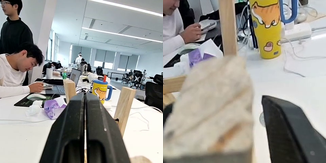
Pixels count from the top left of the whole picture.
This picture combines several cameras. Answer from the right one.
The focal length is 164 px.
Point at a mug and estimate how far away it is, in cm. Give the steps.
Pixel: (267, 17)
Edges: (253, 22), (296, 14)
Size in pixels = √((296 - 253)² + (22 - 14)²) = 44 px
True size ≈ 13.4 cm
Distance from the camera = focal length × true size / size in pixels = 164 × 13.4 / 44 = 49.9 cm
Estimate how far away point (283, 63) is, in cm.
49.3
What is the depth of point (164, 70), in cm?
74.4
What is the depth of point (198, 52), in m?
0.588
